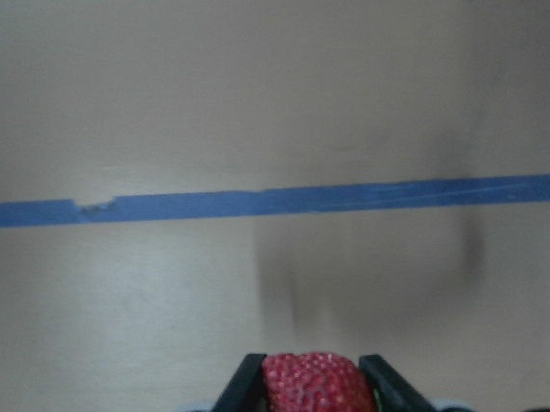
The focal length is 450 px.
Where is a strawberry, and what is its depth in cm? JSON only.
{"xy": [319, 395], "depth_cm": 12.4}
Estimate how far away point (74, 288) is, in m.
0.179
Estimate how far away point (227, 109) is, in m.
0.166
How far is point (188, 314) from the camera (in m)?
0.178
